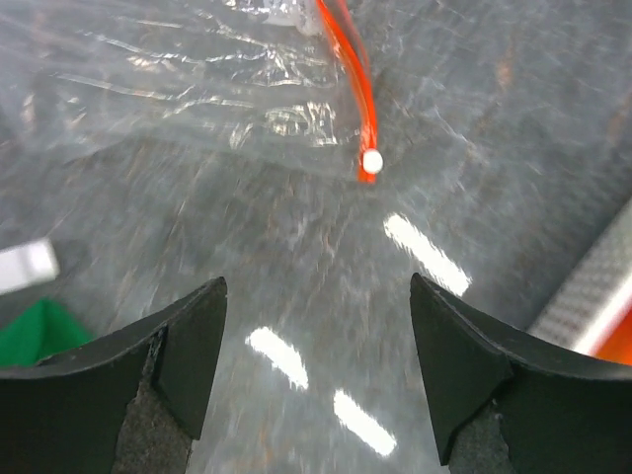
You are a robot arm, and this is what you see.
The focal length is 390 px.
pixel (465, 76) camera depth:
12.0 in
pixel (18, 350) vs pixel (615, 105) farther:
pixel (615, 105)
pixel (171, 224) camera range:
11.9 in
